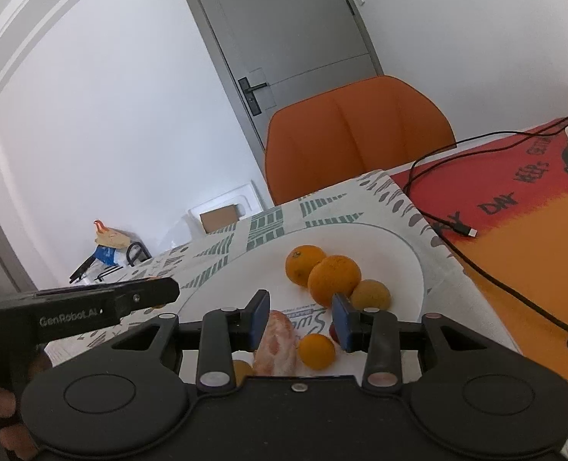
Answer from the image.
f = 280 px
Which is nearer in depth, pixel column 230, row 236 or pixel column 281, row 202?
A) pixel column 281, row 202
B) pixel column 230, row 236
B
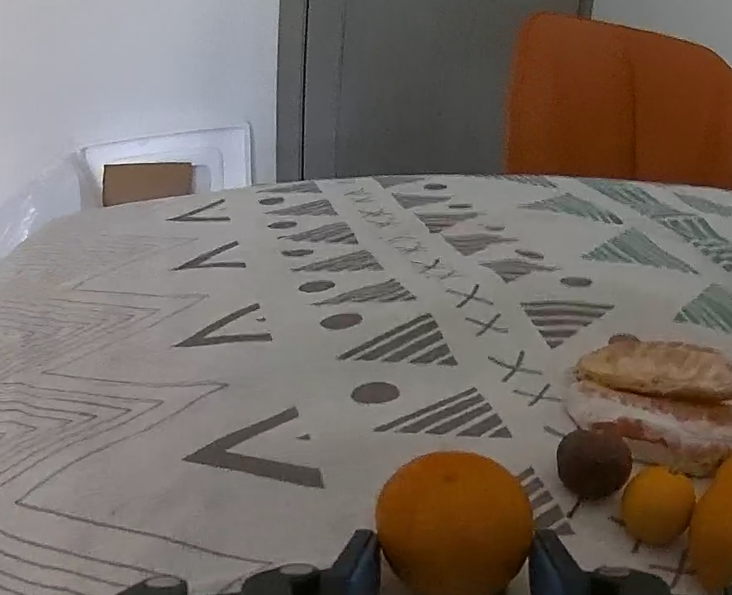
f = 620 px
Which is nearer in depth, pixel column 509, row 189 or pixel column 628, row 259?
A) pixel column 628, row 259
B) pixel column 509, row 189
A
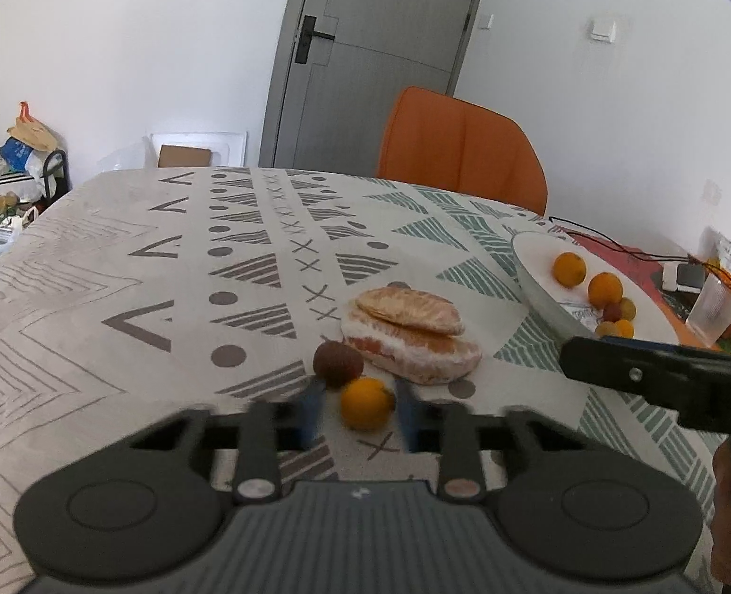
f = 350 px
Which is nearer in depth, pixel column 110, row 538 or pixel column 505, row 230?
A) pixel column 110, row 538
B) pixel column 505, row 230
A
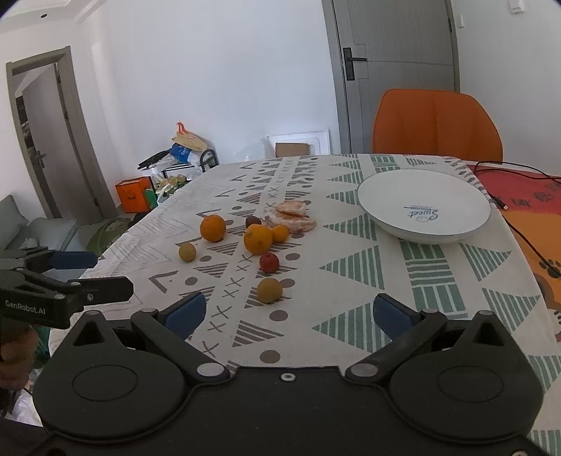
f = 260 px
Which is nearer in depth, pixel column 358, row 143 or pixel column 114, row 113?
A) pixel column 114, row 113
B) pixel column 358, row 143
B
